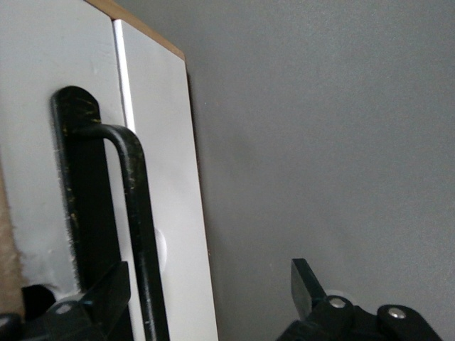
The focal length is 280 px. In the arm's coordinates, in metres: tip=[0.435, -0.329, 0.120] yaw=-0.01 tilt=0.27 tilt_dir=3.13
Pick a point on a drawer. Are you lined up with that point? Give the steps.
Drawer: at (170, 177)
Going straight down, the gripper lands at: (252, 222)
Gap right in the image ≈ -0.056 m
Gap up in the image ≈ 0.053 m
Image right, in the arm's axes = (cos(yaw), sin(yaw)) = (cos(-0.01), sin(-0.01)) = (1.000, -0.010)
Image up, in the arm's axes = (-sin(yaw), cos(yaw)) = (0.010, 1.000)
Move = gap right × image right + gap up × image up = -0.056 × (1.000, -0.010) + 0.053 × (0.010, 1.000) = (-0.055, 0.054) m
Target = tip + move = (0.435, -0.329) + (-0.055, 0.054) = (0.380, -0.275) m
Length of the move = √((-0.055)² + 0.054²) = 0.077 m
Lined up (within 0.02 m)? 0.077 ≥ 0.02, so no
